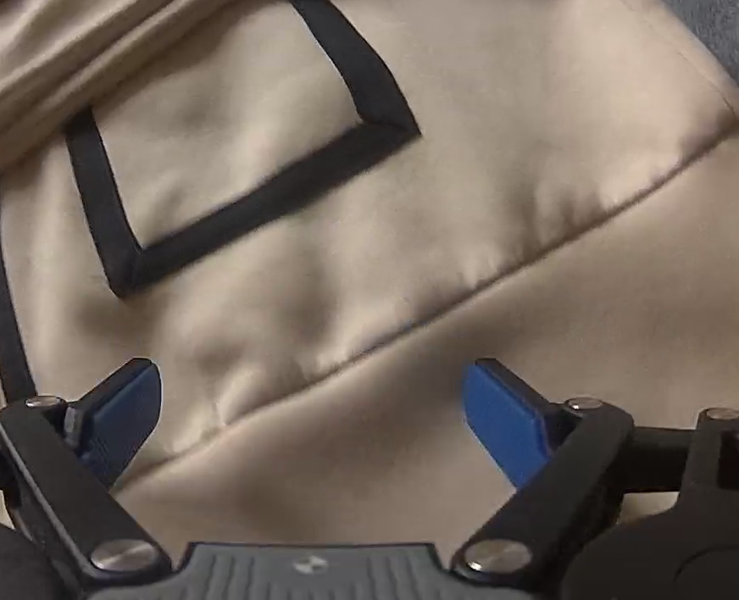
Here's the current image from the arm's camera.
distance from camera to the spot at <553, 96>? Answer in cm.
18.5 centimetres.
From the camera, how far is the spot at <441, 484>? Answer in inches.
6.1 inches.
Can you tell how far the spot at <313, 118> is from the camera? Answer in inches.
8.0 inches.
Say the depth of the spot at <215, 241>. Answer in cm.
19.6 centimetres.
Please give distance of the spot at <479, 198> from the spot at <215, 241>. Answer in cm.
8.3 centimetres.
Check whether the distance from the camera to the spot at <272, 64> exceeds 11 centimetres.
Yes.
